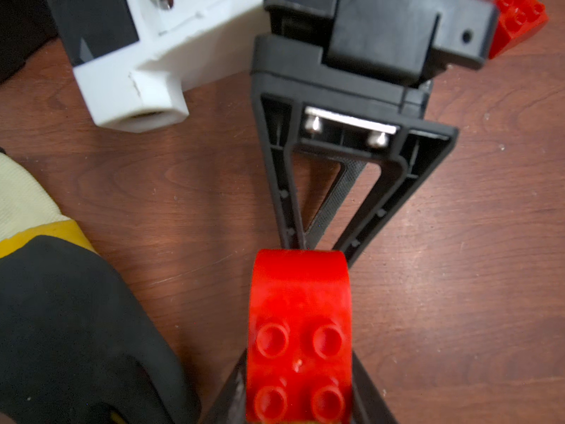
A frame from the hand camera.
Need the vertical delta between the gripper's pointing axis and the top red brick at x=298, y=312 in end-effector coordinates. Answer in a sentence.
On the wrist cam picture, the top red brick at x=298, y=312 is away from where the fingers aim, vertically, by 3.1 centimeters up.
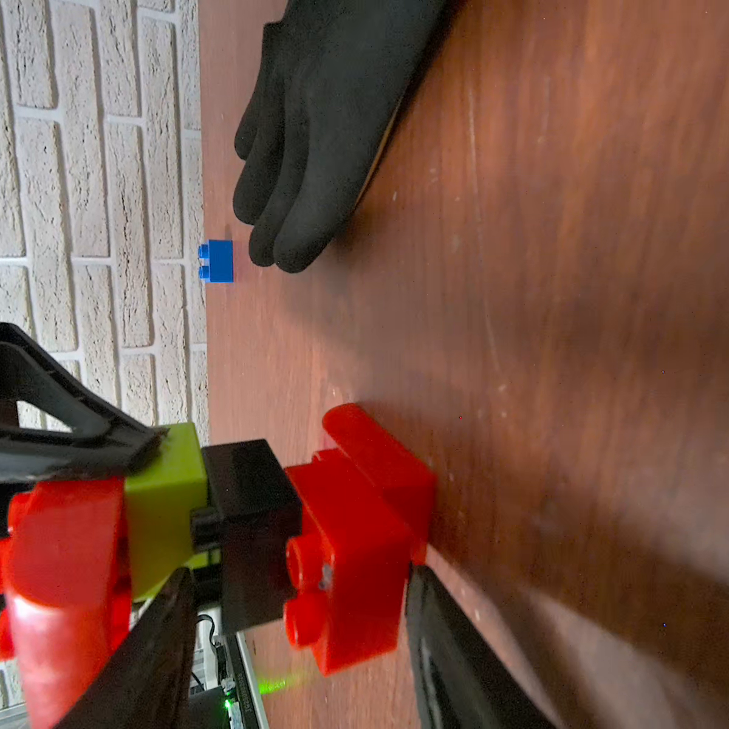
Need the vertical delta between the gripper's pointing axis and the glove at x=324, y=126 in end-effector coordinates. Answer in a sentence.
On the wrist cam picture, the glove at x=324, y=126 is away from where the fingers aim, vertically, by 9.0 centimeters up.
